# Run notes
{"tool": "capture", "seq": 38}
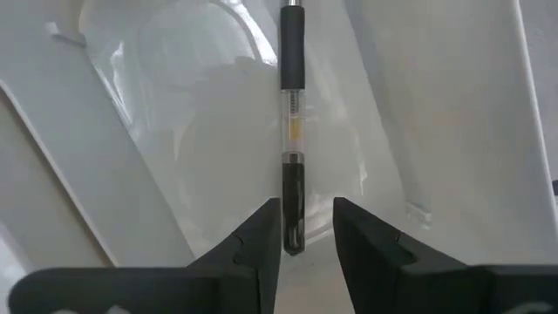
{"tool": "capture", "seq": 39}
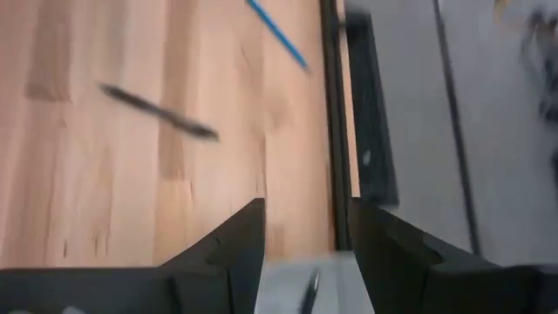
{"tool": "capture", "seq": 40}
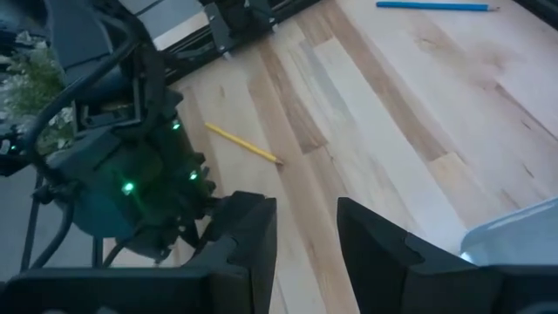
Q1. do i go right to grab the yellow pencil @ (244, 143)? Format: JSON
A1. {"estimate": false}

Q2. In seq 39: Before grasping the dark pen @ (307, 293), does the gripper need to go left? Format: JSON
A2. {"estimate": false}

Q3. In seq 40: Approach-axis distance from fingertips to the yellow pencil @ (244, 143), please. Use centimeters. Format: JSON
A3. {"estimate_cm": 33.0}

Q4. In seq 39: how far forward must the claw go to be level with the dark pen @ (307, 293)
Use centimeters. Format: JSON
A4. {"estimate_cm": 17.6}

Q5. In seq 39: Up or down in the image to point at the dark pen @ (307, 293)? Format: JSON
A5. {"estimate": "down"}

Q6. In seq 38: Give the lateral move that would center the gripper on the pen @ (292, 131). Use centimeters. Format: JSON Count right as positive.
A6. {"right_cm": -0.4}

